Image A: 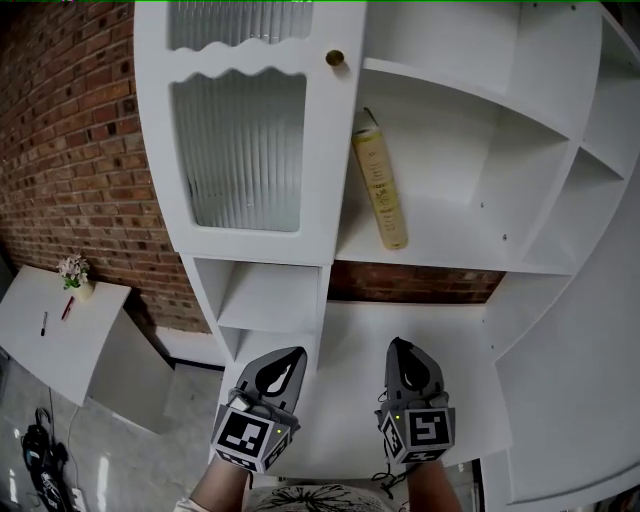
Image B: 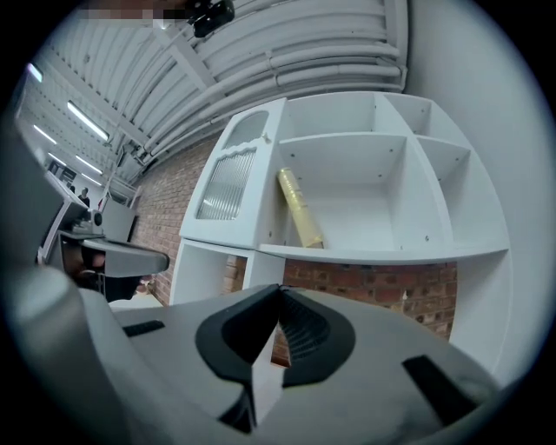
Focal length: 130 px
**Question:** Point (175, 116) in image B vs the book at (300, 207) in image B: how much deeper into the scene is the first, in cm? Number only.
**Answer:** 74.4

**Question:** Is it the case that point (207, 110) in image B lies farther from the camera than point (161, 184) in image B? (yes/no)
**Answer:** no

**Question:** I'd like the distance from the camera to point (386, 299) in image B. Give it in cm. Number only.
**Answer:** 37.8

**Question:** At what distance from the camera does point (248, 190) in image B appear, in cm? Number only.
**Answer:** 32.2

